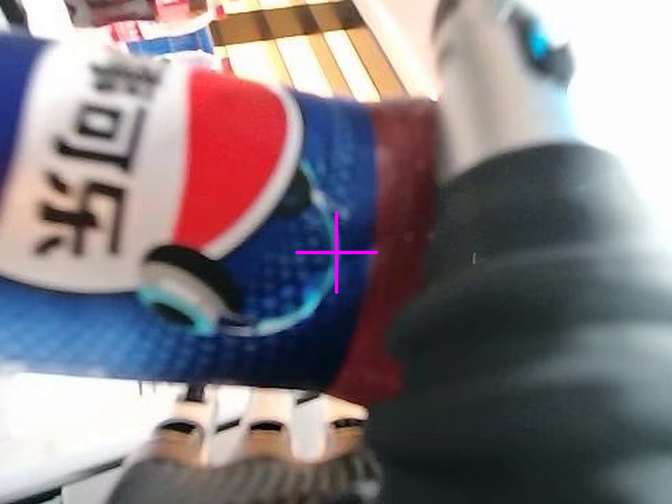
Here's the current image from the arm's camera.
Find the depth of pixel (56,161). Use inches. 2.6 in
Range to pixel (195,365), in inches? 3.1 in
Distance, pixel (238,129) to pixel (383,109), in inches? 1.2 in
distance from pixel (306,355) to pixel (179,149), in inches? 1.7 in
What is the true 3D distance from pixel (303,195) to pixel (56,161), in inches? 1.5 in
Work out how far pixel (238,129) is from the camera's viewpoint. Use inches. 2.9 in
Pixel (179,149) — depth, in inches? 2.8 in
